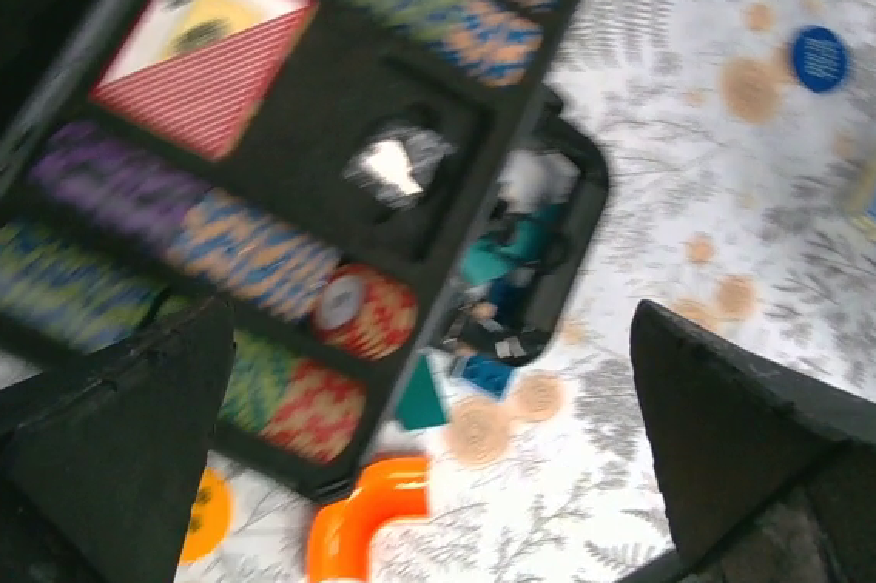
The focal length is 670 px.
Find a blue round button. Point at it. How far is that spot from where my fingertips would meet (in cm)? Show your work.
Where the fingertips would meet: pixel (426, 311), depth ≈ 14.9 cm
Blue round button: pixel (821, 59), depth ≈ 46.4 cm
Ahead = object depth - fingertip depth = 46.4 - 14.9 = 31.5 cm
Right of the fingertips ≈ 27.4 cm
Down from the fingertips ≈ -13.8 cm
Distance = √(ahead² + right² + down²) = √(31.5² + 27.4² + (-13.8)²) = 44.0 cm
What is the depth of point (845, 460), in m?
0.069
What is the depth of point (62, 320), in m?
0.282
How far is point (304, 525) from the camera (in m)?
0.350
